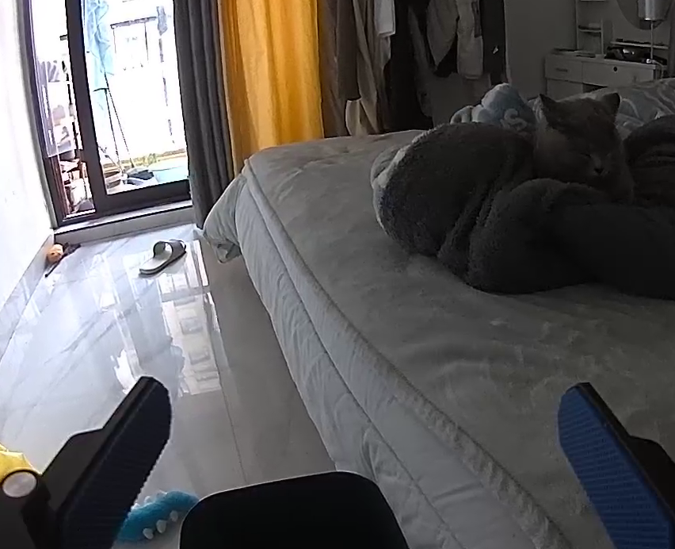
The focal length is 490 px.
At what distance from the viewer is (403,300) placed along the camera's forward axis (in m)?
0.53

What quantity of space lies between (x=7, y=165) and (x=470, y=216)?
1796mm

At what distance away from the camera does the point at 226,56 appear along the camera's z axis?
1791mm

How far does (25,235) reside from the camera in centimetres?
165.9

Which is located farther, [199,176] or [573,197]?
[199,176]

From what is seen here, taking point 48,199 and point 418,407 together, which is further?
point 48,199

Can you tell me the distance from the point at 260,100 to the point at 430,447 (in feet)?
5.94

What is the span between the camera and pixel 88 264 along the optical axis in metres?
1.83

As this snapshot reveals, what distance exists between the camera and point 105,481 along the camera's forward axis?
80 millimetres

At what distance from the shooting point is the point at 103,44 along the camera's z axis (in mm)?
1928

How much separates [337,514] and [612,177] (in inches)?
20.21

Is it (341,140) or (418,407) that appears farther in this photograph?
(341,140)

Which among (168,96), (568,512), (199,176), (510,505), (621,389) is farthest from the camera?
(168,96)

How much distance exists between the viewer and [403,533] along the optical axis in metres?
0.41

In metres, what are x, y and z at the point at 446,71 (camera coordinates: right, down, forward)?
(0.538, -1.006, 2.237)

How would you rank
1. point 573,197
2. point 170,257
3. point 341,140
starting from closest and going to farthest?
point 573,197 → point 341,140 → point 170,257

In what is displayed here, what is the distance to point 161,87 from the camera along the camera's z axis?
212.3cm

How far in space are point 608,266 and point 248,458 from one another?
2.396 ft

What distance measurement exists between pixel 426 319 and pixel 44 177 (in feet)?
7.09

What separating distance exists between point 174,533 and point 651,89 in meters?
1.88

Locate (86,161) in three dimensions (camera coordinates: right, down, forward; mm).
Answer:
(-1222, -528, 2095)

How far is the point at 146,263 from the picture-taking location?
1.78 meters

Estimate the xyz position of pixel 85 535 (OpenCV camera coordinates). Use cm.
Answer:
(-4.6, 4.8, 7.0)
